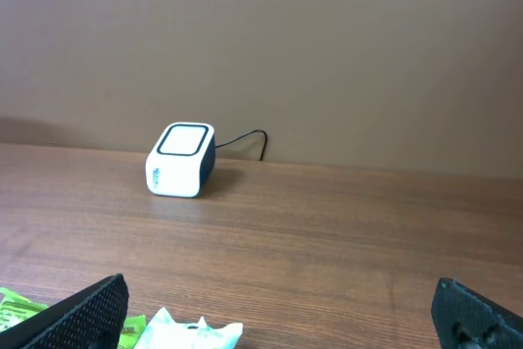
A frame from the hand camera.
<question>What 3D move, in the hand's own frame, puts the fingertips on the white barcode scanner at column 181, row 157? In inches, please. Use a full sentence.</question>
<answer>It's 6.1 in left, 4.2 in down and 15.2 in forward in the gripper's frame.</answer>
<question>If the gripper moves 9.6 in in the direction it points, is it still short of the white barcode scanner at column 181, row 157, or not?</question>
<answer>yes</answer>
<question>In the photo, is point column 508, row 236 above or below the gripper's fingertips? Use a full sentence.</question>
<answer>In the photo, point column 508, row 236 is above the gripper's fingertips.</answer>
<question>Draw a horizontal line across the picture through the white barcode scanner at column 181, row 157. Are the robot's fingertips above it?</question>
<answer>No.</answer>
